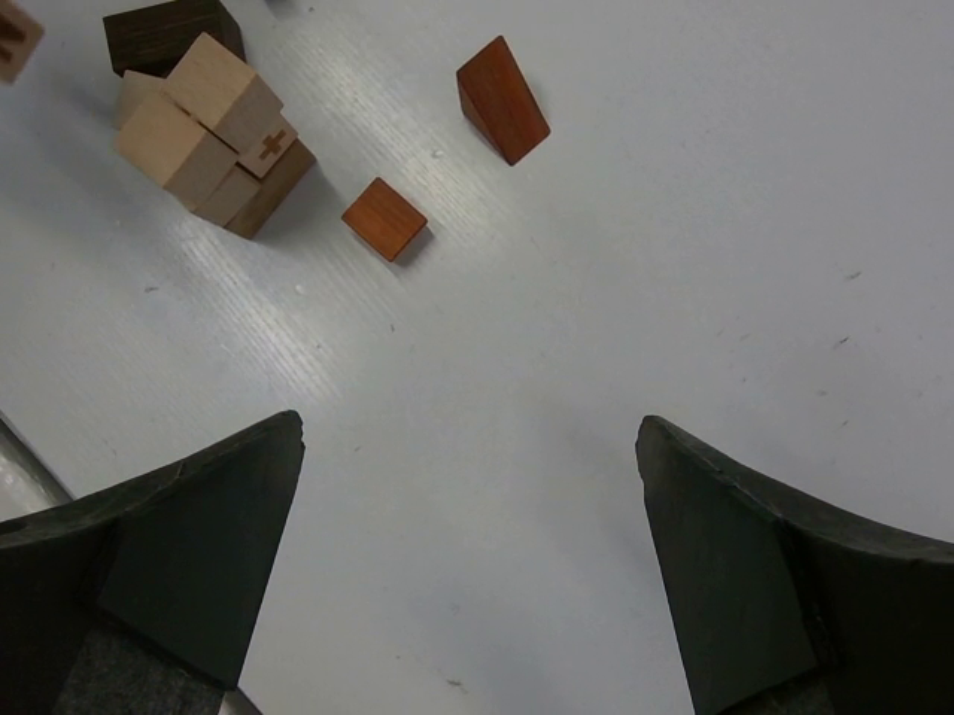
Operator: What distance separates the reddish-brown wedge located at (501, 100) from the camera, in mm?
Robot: ~297 mm
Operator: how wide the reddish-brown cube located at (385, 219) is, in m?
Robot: ~0.036 m
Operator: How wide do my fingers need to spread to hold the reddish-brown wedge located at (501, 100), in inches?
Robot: ~1.4 in
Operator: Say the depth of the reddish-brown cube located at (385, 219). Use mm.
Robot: ~303 mm
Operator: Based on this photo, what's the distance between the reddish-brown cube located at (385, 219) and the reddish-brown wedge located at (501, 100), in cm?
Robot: ~8.5 cm
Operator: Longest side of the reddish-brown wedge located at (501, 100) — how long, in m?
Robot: ~0.058 m
